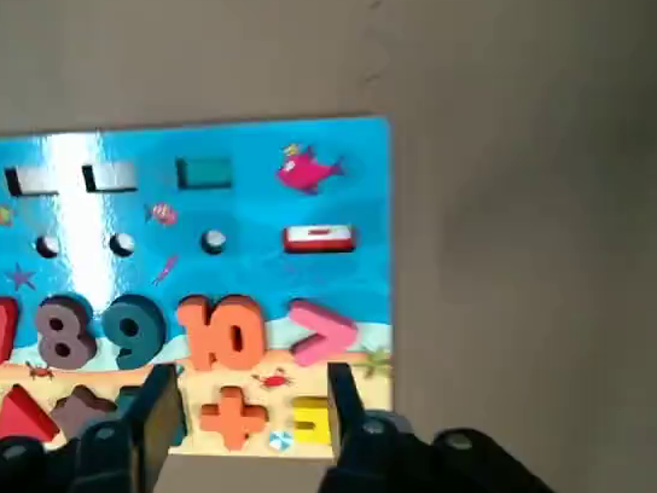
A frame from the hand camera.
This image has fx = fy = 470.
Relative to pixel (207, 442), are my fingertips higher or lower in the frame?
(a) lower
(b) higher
(b) higher
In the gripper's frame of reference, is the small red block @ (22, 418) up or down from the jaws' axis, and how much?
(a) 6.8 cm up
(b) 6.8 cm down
(b) 6.8 cm down
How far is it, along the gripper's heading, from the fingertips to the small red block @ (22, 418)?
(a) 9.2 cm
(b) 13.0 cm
(a) 9.2 cm
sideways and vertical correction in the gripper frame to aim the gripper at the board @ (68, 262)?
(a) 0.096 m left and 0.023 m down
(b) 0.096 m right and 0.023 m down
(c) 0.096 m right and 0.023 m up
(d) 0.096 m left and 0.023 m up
(d) 0.096 m left and 0.023 m up
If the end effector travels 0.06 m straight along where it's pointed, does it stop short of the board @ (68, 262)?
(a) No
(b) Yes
(b) Yes
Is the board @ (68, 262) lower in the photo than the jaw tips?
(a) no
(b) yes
(a) no
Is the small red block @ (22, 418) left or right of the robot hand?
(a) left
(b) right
(a) left
